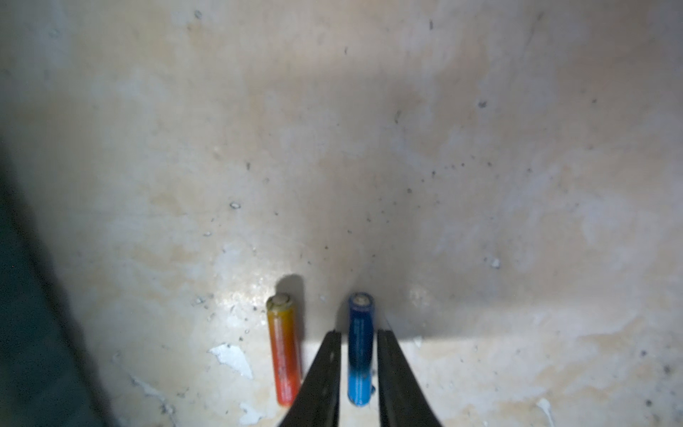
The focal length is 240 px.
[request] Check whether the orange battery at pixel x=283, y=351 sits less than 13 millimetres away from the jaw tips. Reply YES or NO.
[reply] NO
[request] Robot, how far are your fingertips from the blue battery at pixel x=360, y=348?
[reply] 0.007 metres, roughly.
